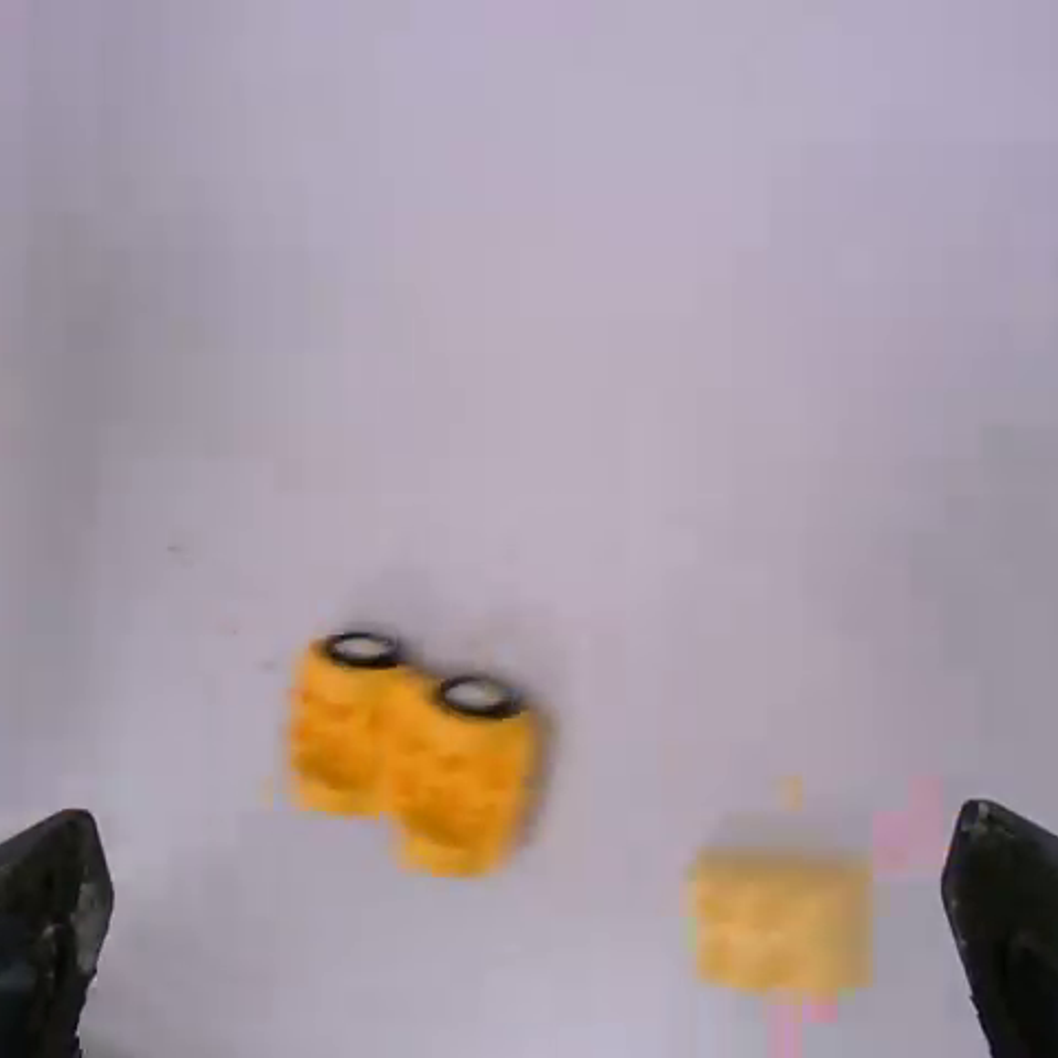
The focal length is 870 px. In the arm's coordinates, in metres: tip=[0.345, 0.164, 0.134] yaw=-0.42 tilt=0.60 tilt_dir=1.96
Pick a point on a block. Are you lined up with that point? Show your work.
Block: at (781, 920)
Going straight down, the gripper lands at: (796, 631)
Offset right in the image ≈ -0.004 m
Offset up in the image ≈ -0.086 m
Image right, in the arm's axes = (cos(yaw), sin(yaw)) = (cos(-0.42), sin(-0.42)) = (0.913, -0.408)
Image up, in the arm's axes = (-sin(yaw), cos(yaw)) = (0.408, 0.913)
Move = offset right × image right + offset up × image up = -0.004 × (0.913, -0.408) + (-0.086) × (0.408, 0.913) = (-0.039, -0.077) m
New position = tip + move = (0.345, 0.164) + (-0.039, -0.077) = (0.306, 0.087) m
Length of the move = √((-0.039)² + (-0.077)²) = 0.086 m
Lined up (within 0.02 m)? 0.086 ≥ 0.02, so no
